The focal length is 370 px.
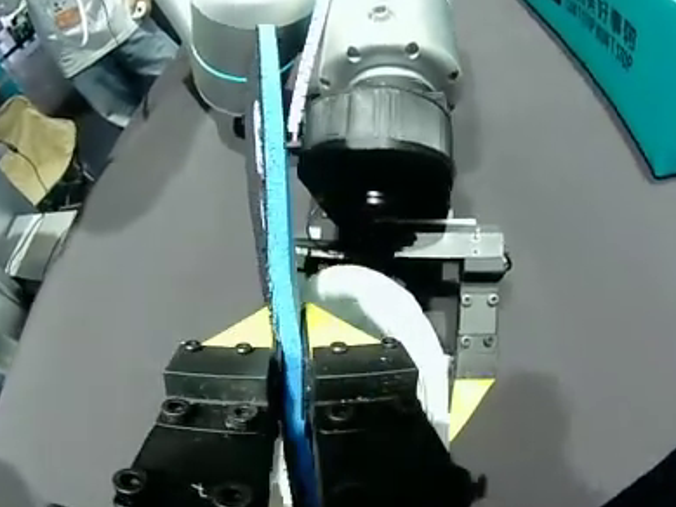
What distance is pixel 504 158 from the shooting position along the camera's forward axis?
10.97 inches

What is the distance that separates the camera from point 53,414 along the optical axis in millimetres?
236

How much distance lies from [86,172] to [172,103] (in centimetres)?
164.9

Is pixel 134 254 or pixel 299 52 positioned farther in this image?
pixel 134 254

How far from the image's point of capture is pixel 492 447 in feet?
0.591

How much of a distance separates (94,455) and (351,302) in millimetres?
257

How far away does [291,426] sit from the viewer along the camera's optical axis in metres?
0.099

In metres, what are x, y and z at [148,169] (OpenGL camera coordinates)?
(-0.222, 0.093, -0.384)

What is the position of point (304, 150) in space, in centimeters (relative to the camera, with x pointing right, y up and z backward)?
(-1.3, 4.1, -14.2)

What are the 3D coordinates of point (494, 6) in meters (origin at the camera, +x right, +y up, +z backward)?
(0.243, 0.338, -0.411)

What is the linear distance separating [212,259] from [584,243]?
0.953 ft

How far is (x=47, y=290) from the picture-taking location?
31.6cm

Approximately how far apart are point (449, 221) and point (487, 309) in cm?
5.0

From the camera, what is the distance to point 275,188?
0.105 meters

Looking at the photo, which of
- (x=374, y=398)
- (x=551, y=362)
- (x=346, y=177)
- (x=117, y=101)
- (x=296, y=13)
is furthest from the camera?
(x=117, y=101)

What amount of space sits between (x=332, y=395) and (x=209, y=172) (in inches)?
12.75

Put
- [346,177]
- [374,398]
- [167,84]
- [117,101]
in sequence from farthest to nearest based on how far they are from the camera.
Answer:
[117,101] > [167,84] > [346,177] > [374,398]

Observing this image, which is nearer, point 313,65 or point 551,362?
point 551,362

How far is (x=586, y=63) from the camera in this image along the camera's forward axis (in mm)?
297

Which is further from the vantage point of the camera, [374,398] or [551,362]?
[551,362]

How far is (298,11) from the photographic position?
218mm

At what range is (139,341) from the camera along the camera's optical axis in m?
0.265

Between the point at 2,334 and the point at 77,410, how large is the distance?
1.411 ft
